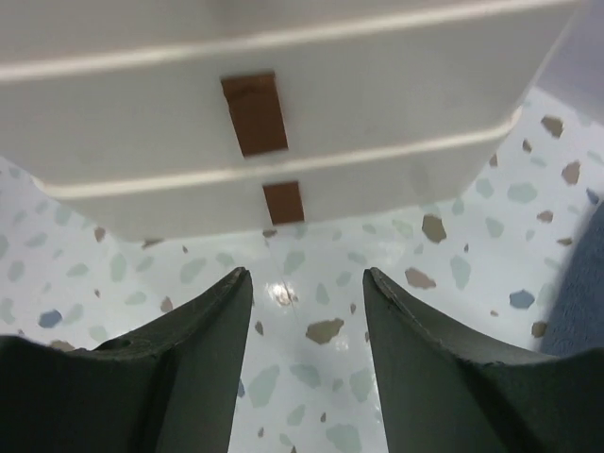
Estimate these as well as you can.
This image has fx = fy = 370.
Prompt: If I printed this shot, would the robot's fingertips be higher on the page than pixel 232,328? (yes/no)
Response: yes

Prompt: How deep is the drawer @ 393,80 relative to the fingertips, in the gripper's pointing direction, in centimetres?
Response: 6.3

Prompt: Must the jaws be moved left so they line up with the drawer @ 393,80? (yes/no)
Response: no

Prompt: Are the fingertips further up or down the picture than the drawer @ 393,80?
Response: down

